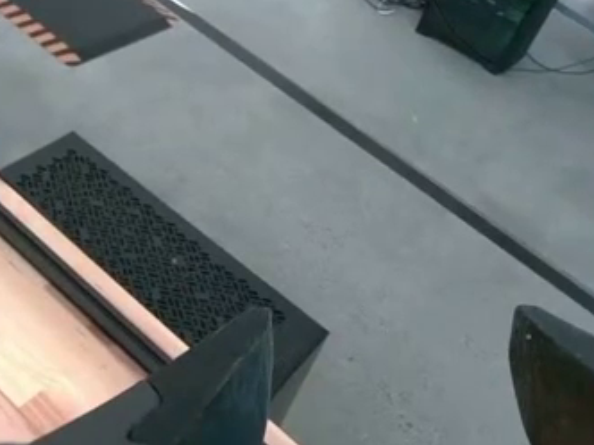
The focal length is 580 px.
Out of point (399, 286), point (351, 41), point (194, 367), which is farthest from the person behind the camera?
point (351, 41)

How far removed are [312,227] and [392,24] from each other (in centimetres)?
142.6

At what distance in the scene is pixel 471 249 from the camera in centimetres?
194.3

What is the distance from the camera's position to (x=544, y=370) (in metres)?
0.086

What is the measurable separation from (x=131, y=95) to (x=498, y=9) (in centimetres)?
164.2

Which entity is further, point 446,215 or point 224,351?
point 446,215

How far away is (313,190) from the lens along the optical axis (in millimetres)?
1961

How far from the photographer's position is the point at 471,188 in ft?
7.030

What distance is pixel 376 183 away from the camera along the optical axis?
6.731 ft

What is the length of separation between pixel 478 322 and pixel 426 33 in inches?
64.28

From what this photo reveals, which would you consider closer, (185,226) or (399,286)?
(185,226)

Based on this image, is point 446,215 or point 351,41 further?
point 351,41

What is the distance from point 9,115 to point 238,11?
1112 millimetres

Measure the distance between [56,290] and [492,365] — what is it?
54.85 inches

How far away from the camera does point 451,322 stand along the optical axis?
5.658 feet

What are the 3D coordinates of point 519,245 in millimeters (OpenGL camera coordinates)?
(799, -83, -2012)

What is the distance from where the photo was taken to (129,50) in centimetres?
222.9

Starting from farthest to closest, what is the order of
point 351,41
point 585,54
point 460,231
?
point 585,54, point 351,41, point 460,231

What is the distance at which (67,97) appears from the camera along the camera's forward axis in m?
1.995

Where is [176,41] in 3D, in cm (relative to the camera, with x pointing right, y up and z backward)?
(-47.1, 71.3, -232.8)

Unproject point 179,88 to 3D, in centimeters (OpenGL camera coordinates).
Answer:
(-42.2, 48.9, -215.1)

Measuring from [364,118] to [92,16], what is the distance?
1134 millimetres

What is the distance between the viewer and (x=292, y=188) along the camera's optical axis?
1945 millimetres
